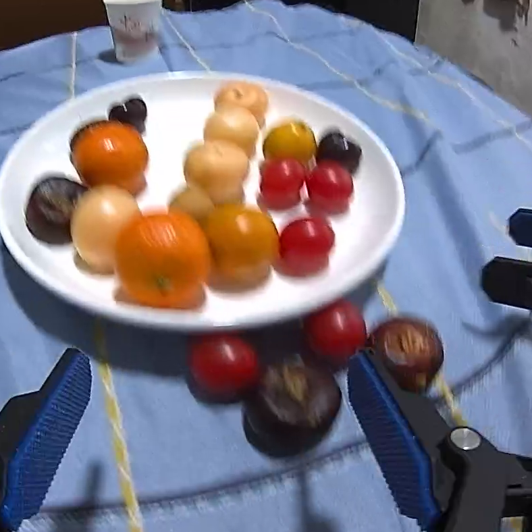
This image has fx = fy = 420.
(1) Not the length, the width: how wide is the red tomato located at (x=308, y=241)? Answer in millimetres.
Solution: Something like 28 millimetres.
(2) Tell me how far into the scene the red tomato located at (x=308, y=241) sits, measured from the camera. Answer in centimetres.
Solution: Estimated at 20.7 centimetres.
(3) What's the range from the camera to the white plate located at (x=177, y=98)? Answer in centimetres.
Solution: Around 33.7 centimetres.
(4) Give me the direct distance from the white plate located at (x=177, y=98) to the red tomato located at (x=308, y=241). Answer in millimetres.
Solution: The distance is about 198 millimetres.
